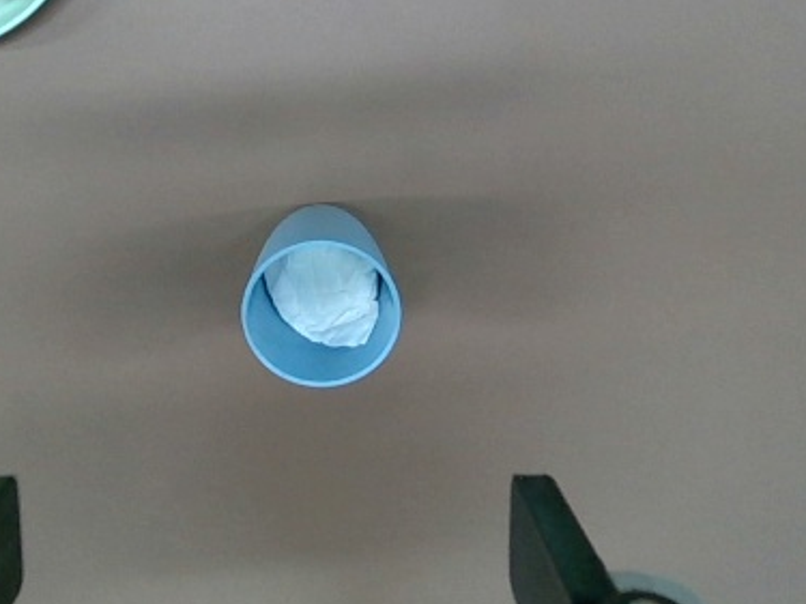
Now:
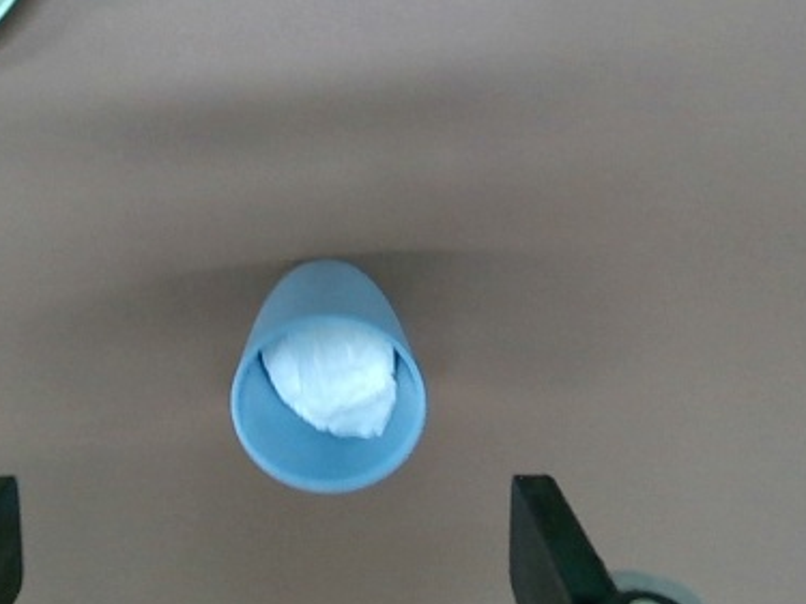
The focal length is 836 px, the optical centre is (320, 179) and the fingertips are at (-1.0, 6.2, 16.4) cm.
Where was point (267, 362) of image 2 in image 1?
[269, 286]
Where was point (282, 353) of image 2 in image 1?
[282, 280]
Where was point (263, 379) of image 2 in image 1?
[266, 300]
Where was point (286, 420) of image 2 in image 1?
[287, 334]
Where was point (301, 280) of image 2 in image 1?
[298, 219]
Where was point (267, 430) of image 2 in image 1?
[271, 341]
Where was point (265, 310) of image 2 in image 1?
[268, 245]
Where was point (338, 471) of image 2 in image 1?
[331, 373]
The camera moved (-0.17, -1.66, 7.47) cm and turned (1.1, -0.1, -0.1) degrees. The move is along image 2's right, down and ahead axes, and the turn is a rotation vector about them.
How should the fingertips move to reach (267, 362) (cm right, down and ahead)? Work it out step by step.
In image 1: (269, 286)
Lens distortion: small
Corrected for the turn = (269, 286) rotated by (-1.1, 0.1, 0.1) degrees = (270, 302)
Parallax in y = 302 − 362 = -60 px
Pixels from centre = 302 − 179 = 123 px
Depth = (focal length × move down − pixels from centre × move ahead) / parallax = (836 × (-1.66) − 123 × 7.47) / (-60) = (-1387.76 − 918.81) / (-60) = -2306.57 / (-60) = 38.4 cm
Right of the camera = (x − centre x) × depth / focal length = (267 − 320) × 38.4 / 836 = -2.4 cm
Down from the camera = (y − centre y) × depth / focal length = (362 − 179) × 38.4 / 836 = 8.4 cm
Offset = (right, down, depth) − fingertips = (-2.4, 8.4, 38.4) − (-1.0, 6.2, 16.4) = (-1.4, 2.2, 22.0) cm
Between the fingers? no
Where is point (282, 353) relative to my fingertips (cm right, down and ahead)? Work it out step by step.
In image 1: (282, 280)
Lens distortion: small
Corrected for the turn = (282, 280) rotated by (-1.1, 0.1, 0.1) degrees = (283, 296)
Parallax in y = 296 − 353 = -57 px
Pixels from centre = 296 − 179 = 117 px
Depth = (focal length × move down − pixels from centre × move ahead) / parallax = (836 × (-1.66) − 117 × 7.47) / (-57) = (-1387.76 − 873.99) / (-57) = -2261.75 / (-57) = 39.7 cm
Right of the camera = (x − centre x) × depth / focal length = (282 − 320) × 39.7 / 836 = -1.8 cm
Down from the camera = (y − centre y) × depth / focal length = (353 − 179) × 39.7 / 836 = 8.3 cm
Offset = (right, down, depth) − fingertips = (-1.8, 8.3, 39.7) − (-1.0, 6.2, 16.4) = (-0.8, 2.1, 23.3) cm
Between the fingers? no
